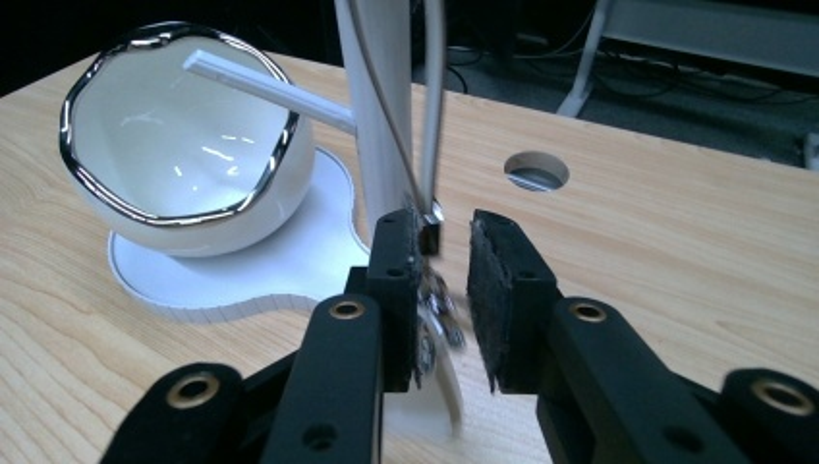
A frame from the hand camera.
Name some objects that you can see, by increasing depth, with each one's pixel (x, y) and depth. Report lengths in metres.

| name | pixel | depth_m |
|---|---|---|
| white plastic stand | [373, 33] | 0.113 |
| white ceramic bowl | [174, 161] | 0.275 |
| white plastic stand | [576, 99] | 1.507 |

